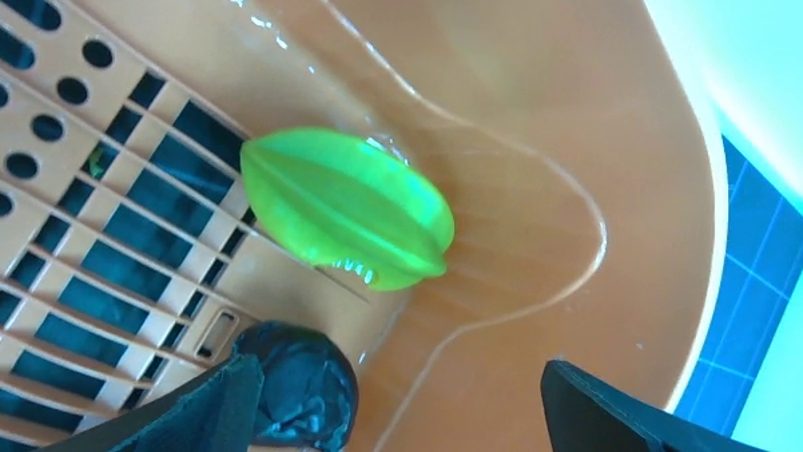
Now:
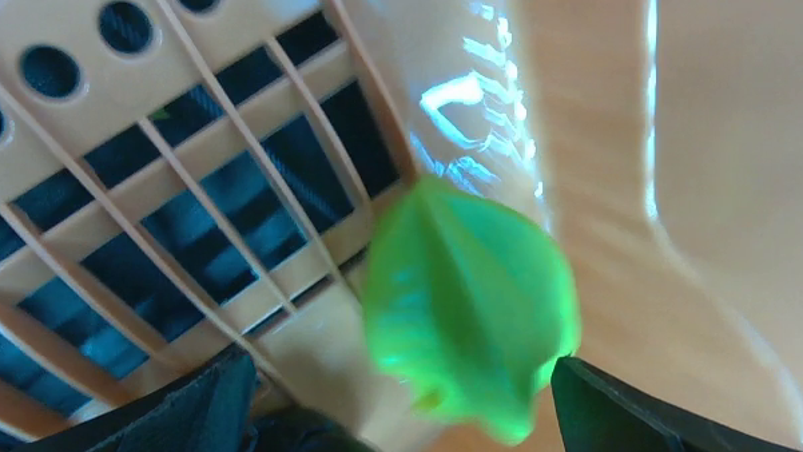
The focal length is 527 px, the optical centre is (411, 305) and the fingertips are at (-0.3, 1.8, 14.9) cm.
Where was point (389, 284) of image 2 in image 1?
[277, 217]
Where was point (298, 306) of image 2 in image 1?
[231, 256]
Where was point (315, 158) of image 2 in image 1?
[190, 157]
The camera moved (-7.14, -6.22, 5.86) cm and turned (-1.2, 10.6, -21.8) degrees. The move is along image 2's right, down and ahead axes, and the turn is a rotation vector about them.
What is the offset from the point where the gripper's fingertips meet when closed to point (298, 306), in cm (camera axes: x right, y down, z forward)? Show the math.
Match in image 1: (231, 256)
Lens distortion: small
Corrected for the turn = (231, 256) rotated by (1.2, -10.6, 21.8) degrees = (152, 152)
Disparity in y = 152 - 306 = -154 px
Pixels from centre = 152 - 305 = -153 px
Depth = (focal length * move down - pixels from centre * move ahead) / disparity = (527 * (-6.22) - (-153) * 5.86) / (-154) = (-3277.94 - (-896.58)) / (-154) = -2381.36 / (-154) = 15.5 cm
Right of the camera = (x - centre x) * depth / focal length = (298 - 411) * 15.5 / 527 = -3.3 cm
Down from the camera = (y - centre y) * depth / focal length = (306 - 305) * 15.5 / 527 = 0.0 cm
Offset = (right, down, depth) - fingertips = (-3.3, 0.0, 15.5) - (-0.3, 1.8, 14.9) = (-3.0, -1.8, 0.6) cm
Would the fingertips close on that exact spot? no
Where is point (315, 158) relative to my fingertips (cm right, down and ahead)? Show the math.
Match in image 1: (190, 157)
Lens distortion: small
Corrected for the turn = (190, 157) rotated by (1.2, -10.6, 21.8) degrees = (148, 33)
Disparity in x = 148 - 315 = -167 px
Pixels from centre = 148 - 411 = -263 px
Depth = (focal length * move right - pixels from centre * move ahead) / disparity = (527 * (-7.14) - (-263) * 5.86) / (-167) = (-3762.78 - (-1541.18)) / (-167) = -2221.6 / (-167) = 13.3 cm
Right of the camera = (x - centre x) * depth / focal length = (315 - 411) * 13.3 / 527 = -2.4 cm
Down from the camera = (y - centre y) * depth / focal length = (158 - 305) * 13.3 / 527 = -3.7 cm
Offset = (right, down, depth) - fingertips = (-2.4, -3.7, 13.3) - (-0.3, 1.8, 14.9) = (-2.1, -5.5, -1.6) cm
Would the fingertips close on that exact spot? no
